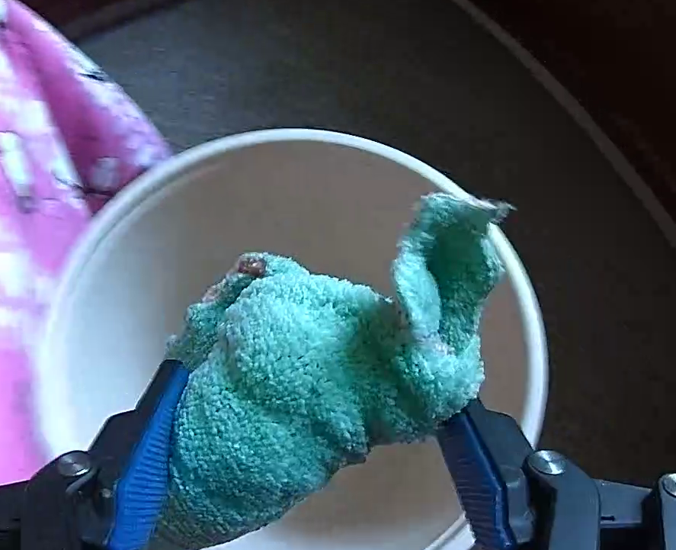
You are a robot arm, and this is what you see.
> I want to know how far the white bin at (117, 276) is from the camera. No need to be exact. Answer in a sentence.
The white bin at (117, 276) sits 28 cm from the camera.
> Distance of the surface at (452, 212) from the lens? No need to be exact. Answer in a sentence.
Relative to the camera, the surface at (452, 212) sits at a depth of 9 cm.
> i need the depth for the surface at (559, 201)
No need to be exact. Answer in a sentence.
The z-distance from the camera to the surface at (559, 201) is 80 cm.
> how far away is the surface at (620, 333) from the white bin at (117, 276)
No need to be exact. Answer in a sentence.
The white bin at (117, 276) and the surface at (620, 333) sit about 76 cm from each other.
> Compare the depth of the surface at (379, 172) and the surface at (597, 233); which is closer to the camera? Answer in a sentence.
Out of the surface at (379, 172) and the surface at (597, 233), closest to the camera is the surface at (379, 172).
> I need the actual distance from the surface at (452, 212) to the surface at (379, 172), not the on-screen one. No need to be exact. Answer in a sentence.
The surface at (452, 212) and the surface at (379, 172) are 20 cm apart.
